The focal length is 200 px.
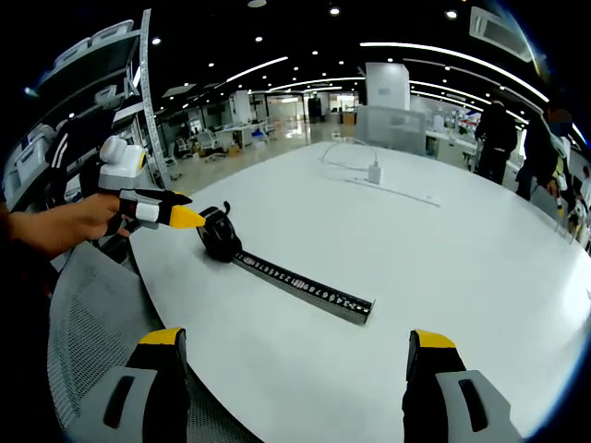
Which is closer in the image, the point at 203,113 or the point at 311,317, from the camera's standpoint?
the point at 311,317

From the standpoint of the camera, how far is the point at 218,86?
4188 mm

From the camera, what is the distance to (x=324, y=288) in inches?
9.70

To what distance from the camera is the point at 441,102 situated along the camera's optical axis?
12.468 ft

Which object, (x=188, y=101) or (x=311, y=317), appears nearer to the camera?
(x=311, y=317)

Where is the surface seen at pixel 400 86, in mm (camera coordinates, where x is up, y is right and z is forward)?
(3864, 2656, 3481)

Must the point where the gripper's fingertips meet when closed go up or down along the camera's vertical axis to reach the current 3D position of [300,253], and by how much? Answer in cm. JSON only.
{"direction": "up", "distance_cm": 3.0}

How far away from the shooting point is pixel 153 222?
22.1 cm

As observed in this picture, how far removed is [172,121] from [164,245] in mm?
5940

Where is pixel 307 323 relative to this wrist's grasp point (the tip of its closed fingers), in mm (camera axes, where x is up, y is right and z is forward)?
(-47, 8, 97)

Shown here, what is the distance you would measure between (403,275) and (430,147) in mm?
3960

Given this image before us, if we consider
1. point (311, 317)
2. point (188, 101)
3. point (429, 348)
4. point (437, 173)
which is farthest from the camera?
point (188, 101)

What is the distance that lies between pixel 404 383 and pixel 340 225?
0.30 meters

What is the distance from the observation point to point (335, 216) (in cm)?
41.0

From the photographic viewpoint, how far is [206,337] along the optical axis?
0.684 feet

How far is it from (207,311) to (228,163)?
12.719 ft

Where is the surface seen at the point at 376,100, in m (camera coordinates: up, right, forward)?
(3.576, 2.073, 4.006)

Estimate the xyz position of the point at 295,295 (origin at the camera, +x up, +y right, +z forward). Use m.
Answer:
(-0.083, -0.004, 0.257)

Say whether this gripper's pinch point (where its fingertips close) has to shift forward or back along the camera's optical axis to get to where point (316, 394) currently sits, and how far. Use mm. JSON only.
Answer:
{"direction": "forward", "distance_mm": 24}

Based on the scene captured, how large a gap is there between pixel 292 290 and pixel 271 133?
5.40 metres

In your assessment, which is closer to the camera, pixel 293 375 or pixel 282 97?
pixel 293 375

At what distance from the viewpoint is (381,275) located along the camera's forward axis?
10.65 inches

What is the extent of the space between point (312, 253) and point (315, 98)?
594.7 cm

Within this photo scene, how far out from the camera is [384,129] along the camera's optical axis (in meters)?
1.00

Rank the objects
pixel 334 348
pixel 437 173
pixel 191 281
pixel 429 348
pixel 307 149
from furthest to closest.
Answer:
1. pixel 307 149
2. pixel 437 173
3. pixel 191 281
4. pixel 334 348
5. pixel 429 348

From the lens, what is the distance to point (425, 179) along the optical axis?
22.59 inches

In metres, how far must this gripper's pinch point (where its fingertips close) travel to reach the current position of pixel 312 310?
0.12
